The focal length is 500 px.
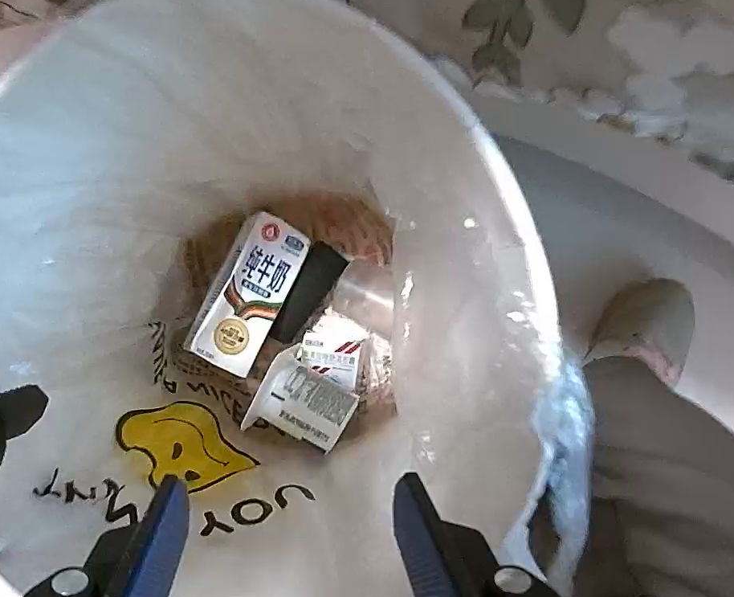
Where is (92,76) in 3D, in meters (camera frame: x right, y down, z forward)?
(-0.103, -0.093, 0.160)

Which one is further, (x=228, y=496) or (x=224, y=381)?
(x=224, y=381)

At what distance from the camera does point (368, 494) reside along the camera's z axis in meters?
0.23

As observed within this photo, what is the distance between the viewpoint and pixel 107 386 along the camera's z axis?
266 mm

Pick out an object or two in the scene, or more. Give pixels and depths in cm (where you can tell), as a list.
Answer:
- flower-patterned tablecloth (696, 43)
- round trash bin (455, 204): 15.7 cm
- white milk carton (246, 304): 36.2 cm
- white yogurt cup (307, 401): 33.5 cm

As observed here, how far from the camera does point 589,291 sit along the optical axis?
1.323 feet

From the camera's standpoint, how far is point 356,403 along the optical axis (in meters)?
0.34

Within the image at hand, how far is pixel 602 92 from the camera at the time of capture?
120 mm

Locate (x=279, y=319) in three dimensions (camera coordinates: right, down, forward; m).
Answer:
(-0.068, 0.016, 0.377)

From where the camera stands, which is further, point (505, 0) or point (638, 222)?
point (638, 222)

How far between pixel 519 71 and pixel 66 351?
25.1cm

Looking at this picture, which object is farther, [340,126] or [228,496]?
[228,496]

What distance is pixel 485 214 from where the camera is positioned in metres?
0.14

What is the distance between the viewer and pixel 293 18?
14.0 centimetres

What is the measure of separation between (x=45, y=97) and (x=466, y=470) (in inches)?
8.30

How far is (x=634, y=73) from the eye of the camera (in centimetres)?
10.4

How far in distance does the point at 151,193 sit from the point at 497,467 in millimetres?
241

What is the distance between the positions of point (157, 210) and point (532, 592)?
11.63 inches
